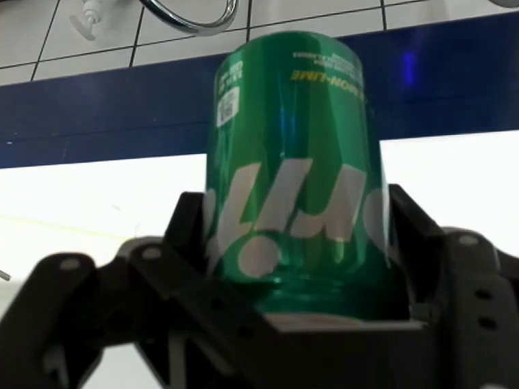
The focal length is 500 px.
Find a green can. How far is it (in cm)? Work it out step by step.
Location: (289, 123)
Edge pixels: (203, 202), (381, 168)
Size in the image = sqrt((381 - 203)^2 + (202 - 168)^2) = 181 px
Actual size ≈ 5.1 cm
Depth = focal length * actual size / size in the image = 500 * 5.1 / 181 = 14.1 cm
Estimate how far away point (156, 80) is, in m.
0.322
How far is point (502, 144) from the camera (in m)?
0.240
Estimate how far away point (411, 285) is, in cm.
13.8
